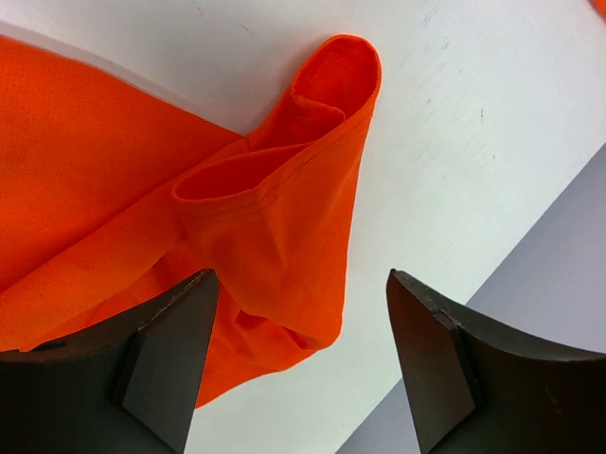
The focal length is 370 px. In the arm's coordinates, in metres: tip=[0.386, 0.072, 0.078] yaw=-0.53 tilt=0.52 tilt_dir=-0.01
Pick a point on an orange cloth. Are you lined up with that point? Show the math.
Orange cloth: at (129, 194)
Going straight down, the gripper lands at: (239, 194)
Gap right in the image ≈ -0.054 m
Gap up in the image ≈ 0.019 m
Image right, in the arm's axes = (cos(yaw), sin(yaw)) = (cos(-0.53), sin(-0.53)) = (0.863, -0.506)
Image up, in the arm's axes = (-sin(yaw), cos(yaw)) = (0.506, 0.863)
Move = gap right · image right + gap up · image up = -0.054 · (0.863, -0.506) + 0.019 · (0.506, 0.863) = (-0.037, 0.044) m
Target = tip + move = (0.386, 0.072) + (-0.037, 0.044) = (0.349, 0.116) m
Length of the move = √((-0.037)² + 0.044²) = 0.057 m
Lined up (within 0.02 m)? 0.057 ≥ 0.02, so no
